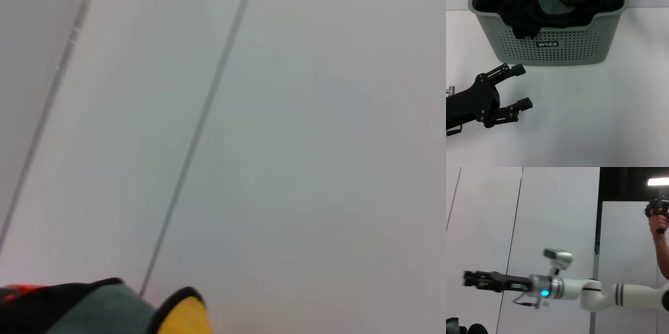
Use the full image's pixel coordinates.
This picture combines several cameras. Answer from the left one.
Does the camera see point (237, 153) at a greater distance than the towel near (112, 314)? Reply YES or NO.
YES
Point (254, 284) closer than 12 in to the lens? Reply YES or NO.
NO
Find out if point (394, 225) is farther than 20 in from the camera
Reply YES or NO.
NO
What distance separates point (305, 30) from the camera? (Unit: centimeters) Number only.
46
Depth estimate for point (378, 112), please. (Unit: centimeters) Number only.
40
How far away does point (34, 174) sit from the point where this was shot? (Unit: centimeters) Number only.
75
